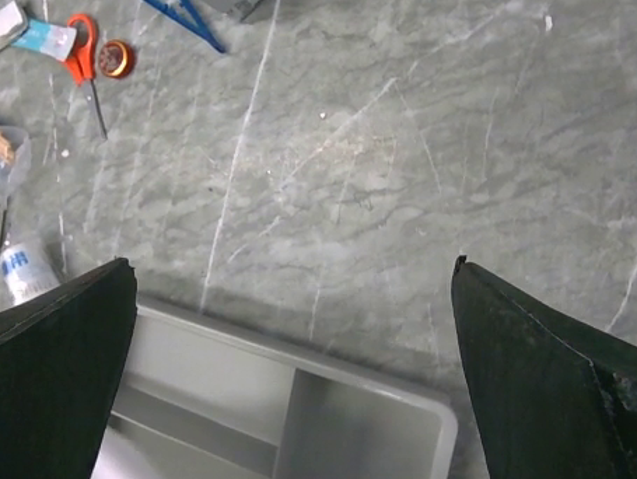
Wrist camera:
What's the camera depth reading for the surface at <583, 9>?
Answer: 268 millimeters
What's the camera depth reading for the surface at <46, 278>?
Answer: 386 millimeters
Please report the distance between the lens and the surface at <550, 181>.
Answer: 280 millimeters
